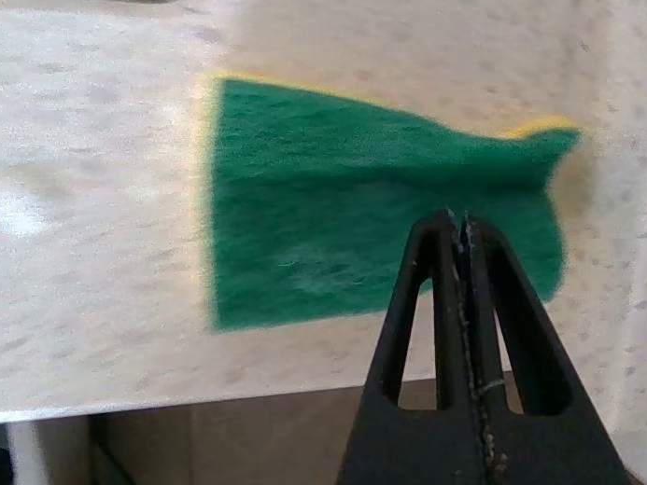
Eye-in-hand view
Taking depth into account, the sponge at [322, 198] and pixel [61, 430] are 29.2in apart.
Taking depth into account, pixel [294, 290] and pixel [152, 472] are 40.1in apart.
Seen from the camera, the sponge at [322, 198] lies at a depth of 6.5in.
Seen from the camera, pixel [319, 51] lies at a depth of 6.3in.
